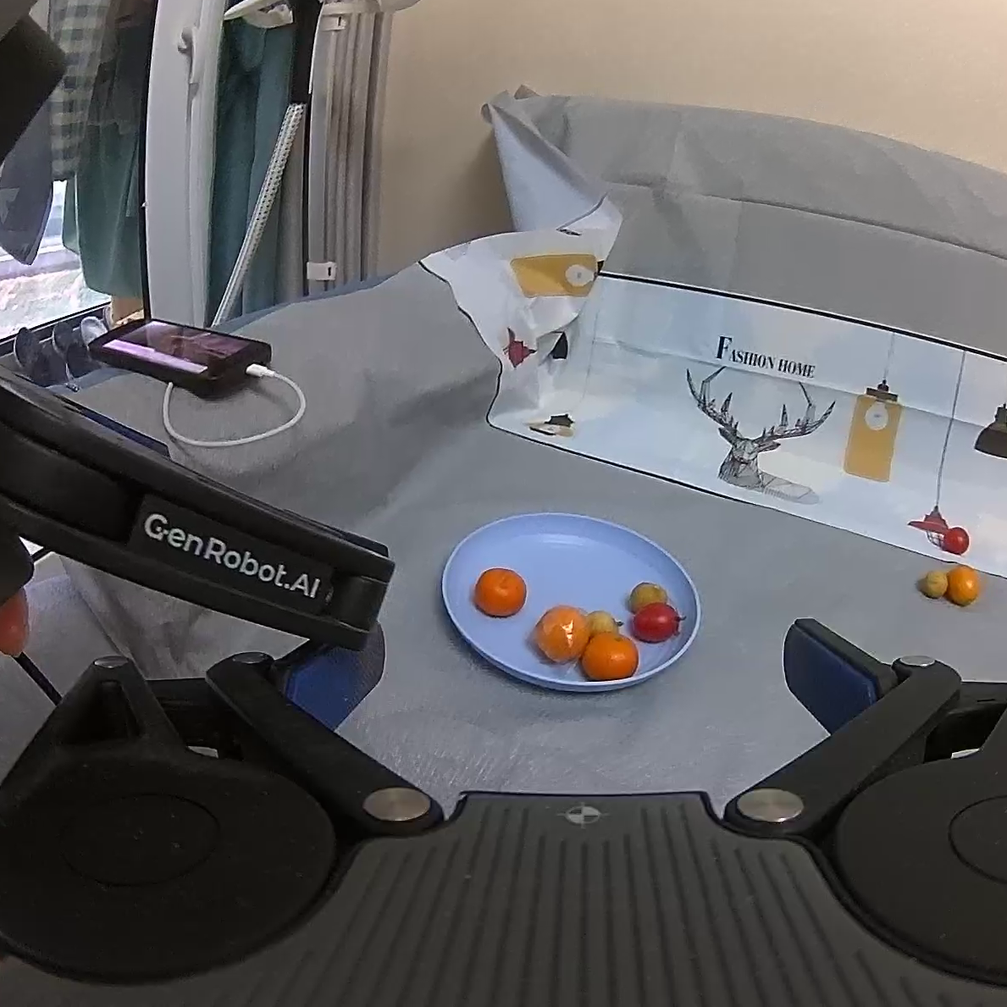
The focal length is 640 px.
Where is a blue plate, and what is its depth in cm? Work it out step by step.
Location: (579, 561)
Opposite edges: (443, 572), (695, 632)
Size in pixels = sqrt((695 - 443)^2 + (632 - 572)^2) = 259 px
True size: about 19.2 cm
Distance = focal length * true size / size in pixels = 640 * 19.2 / 259 = 47.4 cm
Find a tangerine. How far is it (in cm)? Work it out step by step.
Location: (499, 592)
Opposite edges: (473, 592), (526, 592)
Size in pixels = 526 - 473 = 53 px
True size: about 3.9 cm
Distance = focal length * true size / size in pixels = 640 * 3.9 / 53 = 47.1 cm
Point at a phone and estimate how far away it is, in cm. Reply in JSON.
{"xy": [207, 362], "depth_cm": 38.8}
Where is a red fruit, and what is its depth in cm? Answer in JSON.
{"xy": [655, 622], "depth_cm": 45.2}
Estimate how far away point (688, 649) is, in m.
0.46
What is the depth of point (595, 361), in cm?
82.1
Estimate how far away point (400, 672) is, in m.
0.39
